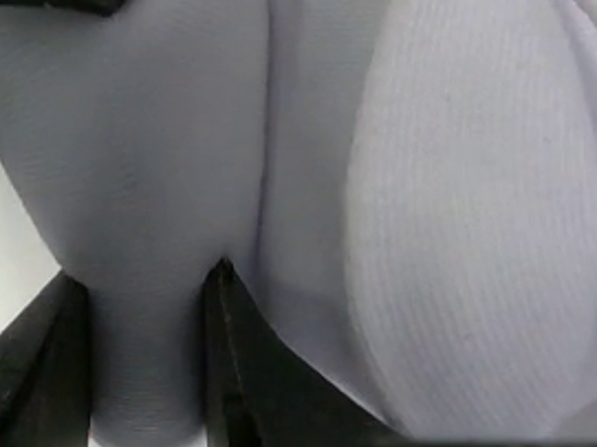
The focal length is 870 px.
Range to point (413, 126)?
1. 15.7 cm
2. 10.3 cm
2.
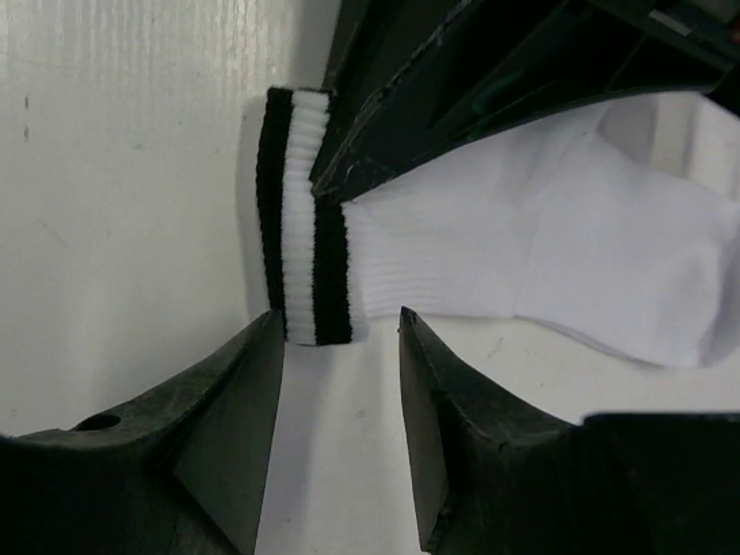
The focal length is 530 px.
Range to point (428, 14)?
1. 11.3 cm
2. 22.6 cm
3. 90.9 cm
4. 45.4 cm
1.
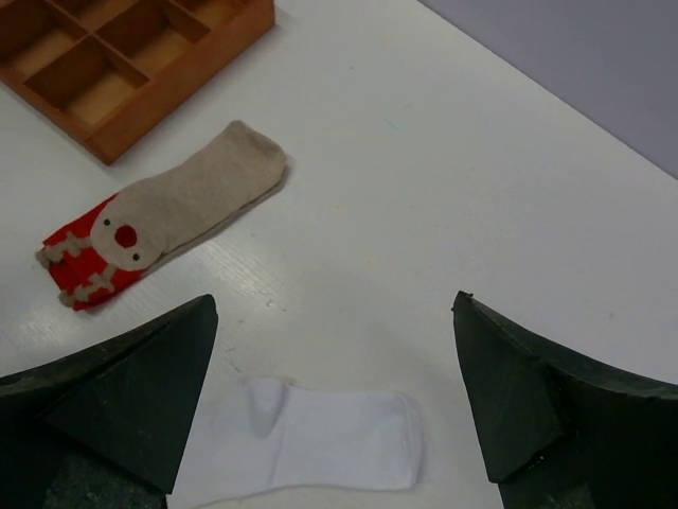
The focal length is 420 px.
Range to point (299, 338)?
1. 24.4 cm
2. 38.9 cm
2.
